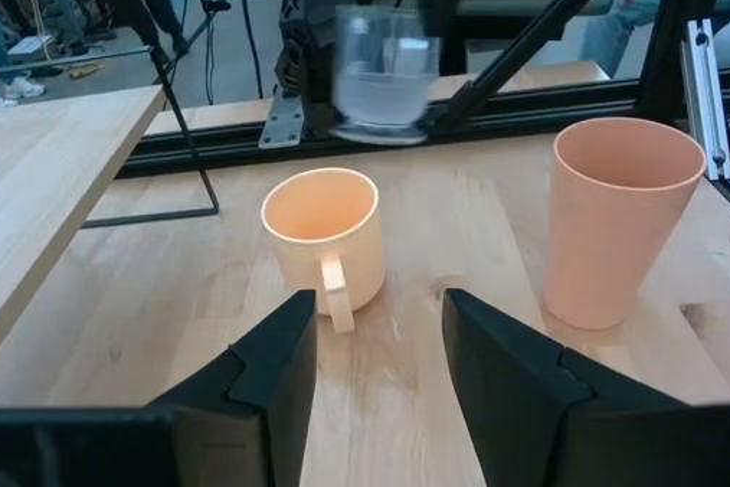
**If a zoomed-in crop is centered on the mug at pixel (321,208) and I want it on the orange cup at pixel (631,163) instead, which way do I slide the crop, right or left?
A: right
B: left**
A

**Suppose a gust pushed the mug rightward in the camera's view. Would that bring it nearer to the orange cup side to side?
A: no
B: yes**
B

